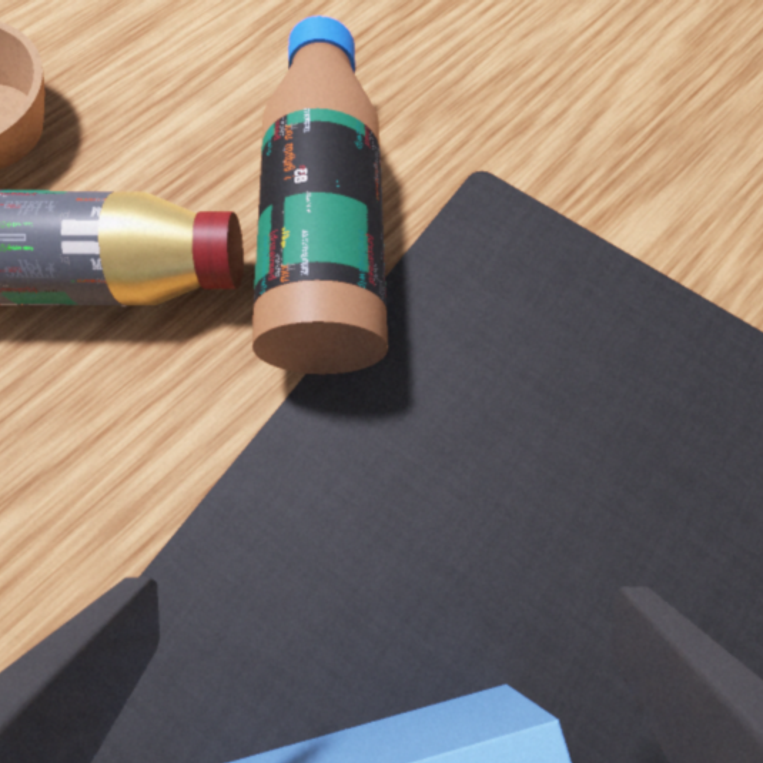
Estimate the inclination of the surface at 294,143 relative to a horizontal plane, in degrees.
20
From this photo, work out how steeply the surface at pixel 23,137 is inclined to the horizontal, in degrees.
62
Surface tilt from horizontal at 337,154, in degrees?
18
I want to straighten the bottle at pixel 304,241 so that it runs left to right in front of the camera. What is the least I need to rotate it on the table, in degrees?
88
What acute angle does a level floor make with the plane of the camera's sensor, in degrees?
20
